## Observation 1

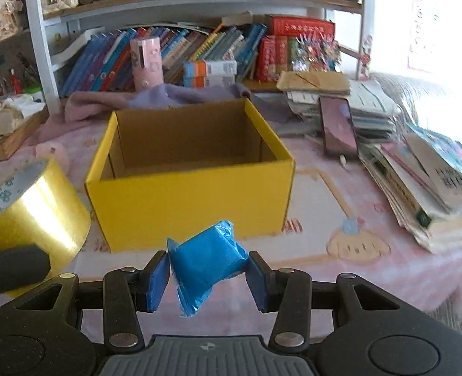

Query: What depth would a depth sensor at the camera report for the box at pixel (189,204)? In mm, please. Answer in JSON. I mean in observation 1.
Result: {"answer_mm": 324}
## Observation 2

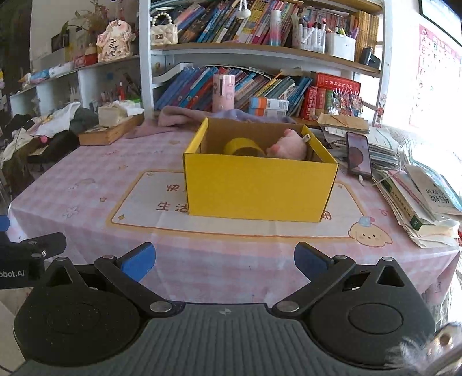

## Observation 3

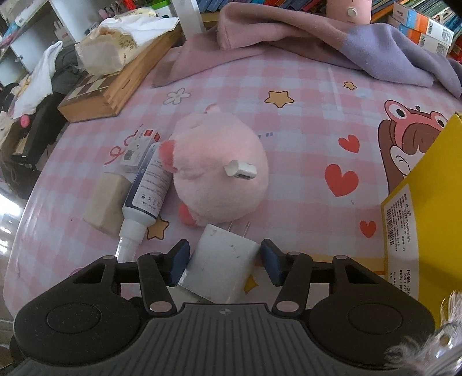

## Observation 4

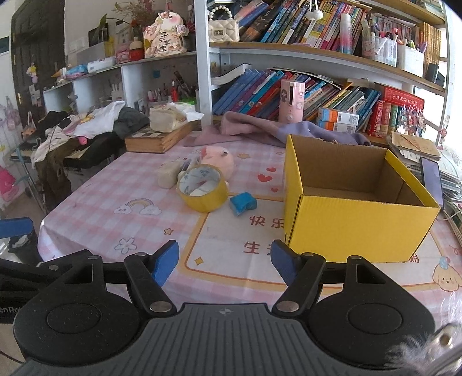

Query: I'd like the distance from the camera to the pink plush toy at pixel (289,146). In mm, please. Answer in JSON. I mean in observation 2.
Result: {"answer_mm": 426}
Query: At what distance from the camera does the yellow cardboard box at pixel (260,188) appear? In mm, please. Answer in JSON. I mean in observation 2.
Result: {"answer_mm": 341}
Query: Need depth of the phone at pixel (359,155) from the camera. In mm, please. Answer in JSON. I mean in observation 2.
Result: {"answer_mm": 530}
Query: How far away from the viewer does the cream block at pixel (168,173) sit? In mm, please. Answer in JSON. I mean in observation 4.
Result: {"answer_mm": 453}
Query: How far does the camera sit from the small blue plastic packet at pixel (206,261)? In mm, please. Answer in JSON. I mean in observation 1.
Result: {"answer_mm": 134}
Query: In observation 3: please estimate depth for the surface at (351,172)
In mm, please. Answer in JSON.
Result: {"answer_mm": 180}
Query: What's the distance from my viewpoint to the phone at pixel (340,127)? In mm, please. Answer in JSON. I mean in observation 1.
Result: {"answer_mm": 571}
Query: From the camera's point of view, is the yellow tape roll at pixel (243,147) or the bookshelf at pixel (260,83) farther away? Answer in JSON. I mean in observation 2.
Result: {"answer": "bookshelf"}
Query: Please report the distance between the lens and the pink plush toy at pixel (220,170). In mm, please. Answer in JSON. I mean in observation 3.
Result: {"answer_mm": 127}
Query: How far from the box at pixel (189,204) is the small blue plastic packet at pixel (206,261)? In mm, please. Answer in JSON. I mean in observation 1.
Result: {"answer_mm": 194}
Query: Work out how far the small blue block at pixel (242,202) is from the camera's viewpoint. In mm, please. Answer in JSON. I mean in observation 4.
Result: {"answer_mm": 387}
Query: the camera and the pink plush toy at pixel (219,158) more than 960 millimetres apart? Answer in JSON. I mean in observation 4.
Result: {"answer": false}
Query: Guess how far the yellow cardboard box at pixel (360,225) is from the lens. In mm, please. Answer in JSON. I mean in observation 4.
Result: {"answer_mm": 238}
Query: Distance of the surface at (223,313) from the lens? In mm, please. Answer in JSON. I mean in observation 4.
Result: {"answer_mm": 52}
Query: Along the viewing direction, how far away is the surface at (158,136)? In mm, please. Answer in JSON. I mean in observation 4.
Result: {"answer_mm": 618}
